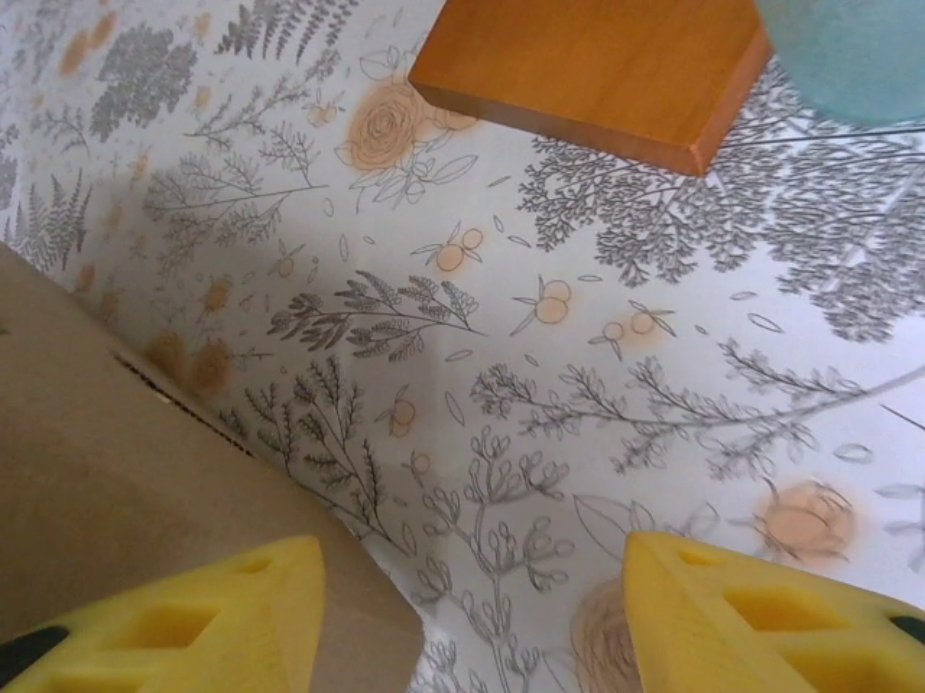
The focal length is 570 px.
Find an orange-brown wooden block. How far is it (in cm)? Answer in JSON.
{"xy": [643, 80], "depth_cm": 16.7}
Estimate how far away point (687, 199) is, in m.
0.17
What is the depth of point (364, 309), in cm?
22.8
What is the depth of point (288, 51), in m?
0.29
